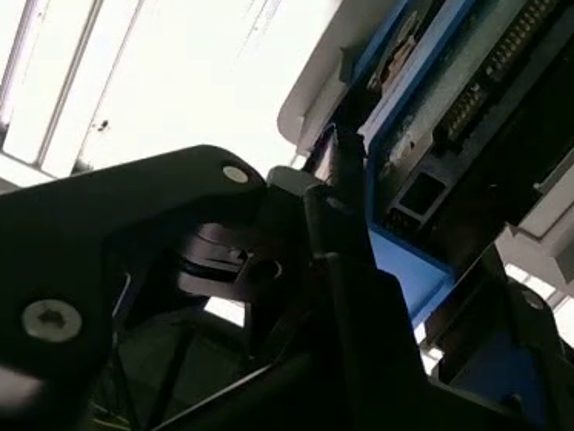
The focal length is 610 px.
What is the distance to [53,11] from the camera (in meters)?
0.263

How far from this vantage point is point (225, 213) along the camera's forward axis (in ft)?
0.350

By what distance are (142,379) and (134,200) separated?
1442mm

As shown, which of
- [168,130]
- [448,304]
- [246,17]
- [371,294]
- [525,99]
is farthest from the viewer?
[168,130]

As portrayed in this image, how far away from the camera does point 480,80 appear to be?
117mm

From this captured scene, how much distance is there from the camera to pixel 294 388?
8.0cm

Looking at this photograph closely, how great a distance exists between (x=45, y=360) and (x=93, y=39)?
8.90 inches

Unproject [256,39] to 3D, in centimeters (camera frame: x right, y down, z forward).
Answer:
(-1.2, -7.3, 25.8)

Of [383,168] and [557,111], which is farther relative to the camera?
[383,168]

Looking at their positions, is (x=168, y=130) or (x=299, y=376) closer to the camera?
(x=299, y=376)

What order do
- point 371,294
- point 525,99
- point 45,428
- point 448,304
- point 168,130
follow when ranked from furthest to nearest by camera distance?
point 168,130 > point 448,304 > point 525,99 > point 371,294 > point 45,428

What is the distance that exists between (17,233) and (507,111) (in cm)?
8.7

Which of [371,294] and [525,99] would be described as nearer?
[371,294]

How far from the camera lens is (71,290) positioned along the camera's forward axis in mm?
76

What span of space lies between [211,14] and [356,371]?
210mm

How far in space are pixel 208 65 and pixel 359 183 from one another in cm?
15.5

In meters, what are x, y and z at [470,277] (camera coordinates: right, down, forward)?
(0.041, 0.014, 0.134)

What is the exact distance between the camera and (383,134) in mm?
153

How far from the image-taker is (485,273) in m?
0.130

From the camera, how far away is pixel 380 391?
75 millimetres

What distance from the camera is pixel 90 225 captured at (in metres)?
0.088

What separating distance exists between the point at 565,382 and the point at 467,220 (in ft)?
0.138

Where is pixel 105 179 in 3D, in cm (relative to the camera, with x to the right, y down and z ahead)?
(-2.8, -0.6, 9.8)
